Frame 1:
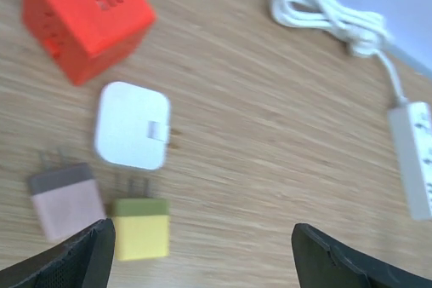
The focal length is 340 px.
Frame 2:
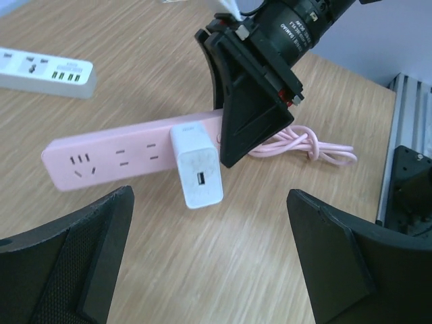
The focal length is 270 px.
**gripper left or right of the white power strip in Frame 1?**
Left

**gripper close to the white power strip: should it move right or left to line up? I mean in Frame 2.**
Left

